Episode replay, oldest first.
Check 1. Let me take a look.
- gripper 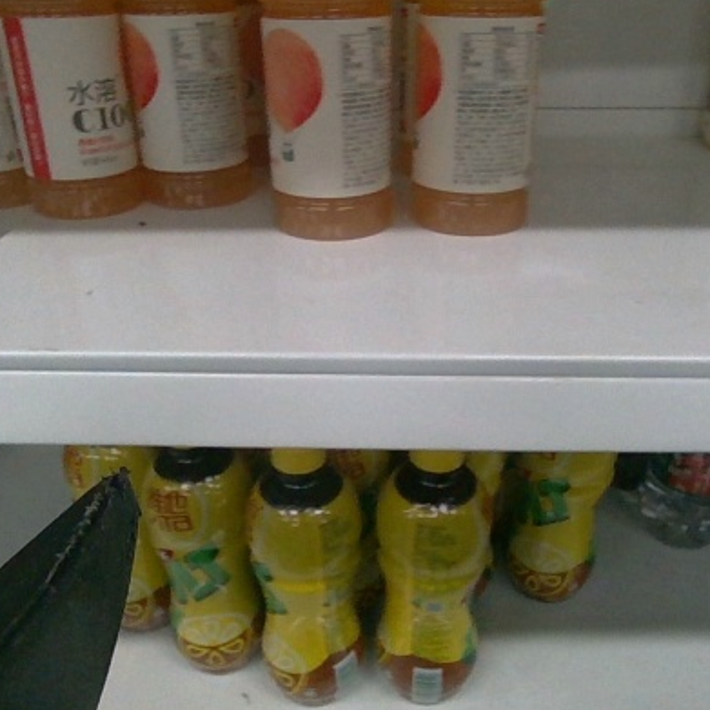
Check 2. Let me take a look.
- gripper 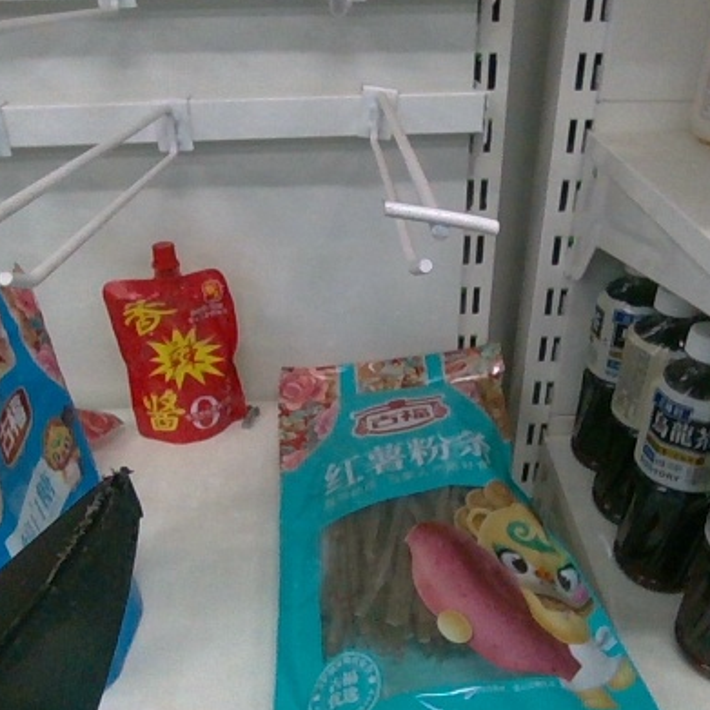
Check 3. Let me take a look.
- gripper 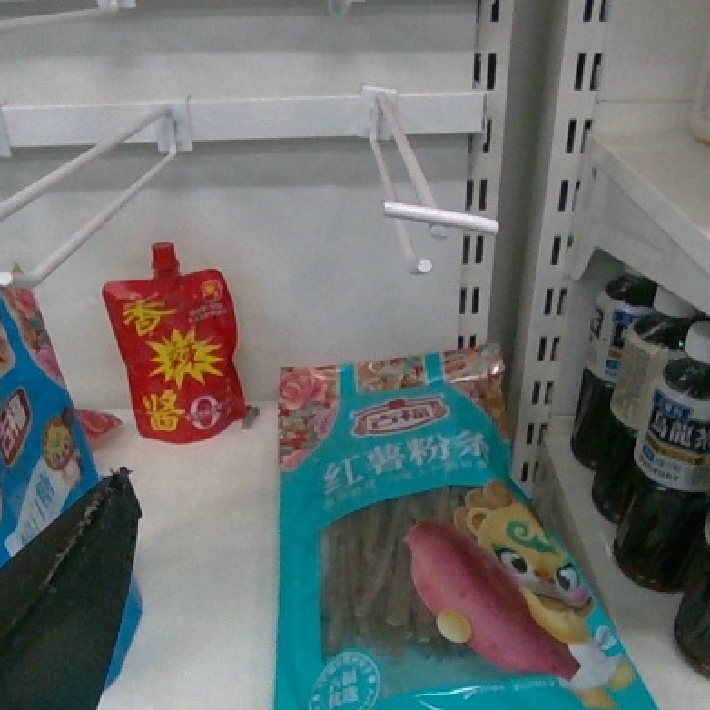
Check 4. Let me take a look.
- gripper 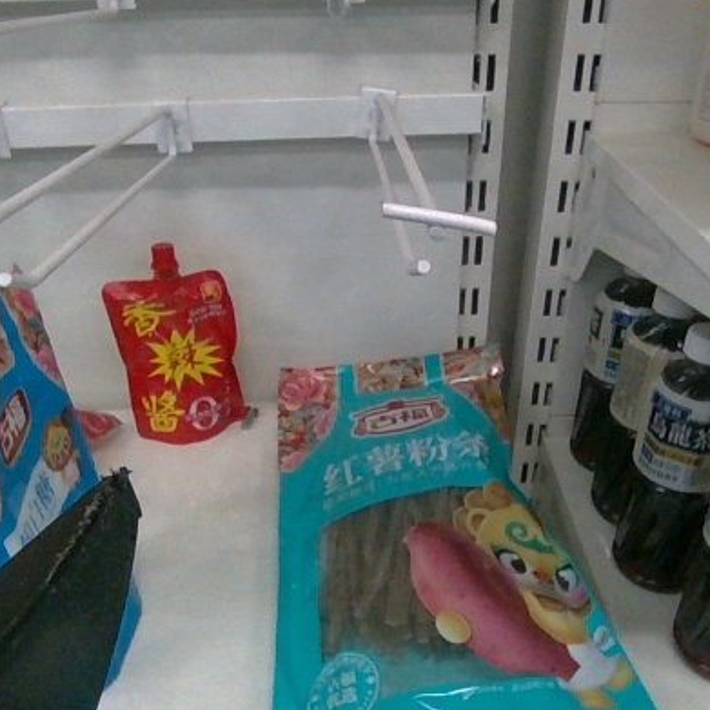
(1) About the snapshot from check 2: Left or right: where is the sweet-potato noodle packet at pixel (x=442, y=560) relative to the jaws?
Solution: right
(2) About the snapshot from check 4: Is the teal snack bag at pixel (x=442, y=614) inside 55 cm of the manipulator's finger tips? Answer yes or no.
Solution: yes
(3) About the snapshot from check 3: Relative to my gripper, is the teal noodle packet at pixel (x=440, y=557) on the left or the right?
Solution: right
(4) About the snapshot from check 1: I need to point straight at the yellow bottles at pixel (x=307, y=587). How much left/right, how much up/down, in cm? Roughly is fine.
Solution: 4 cm left, 26 cm down
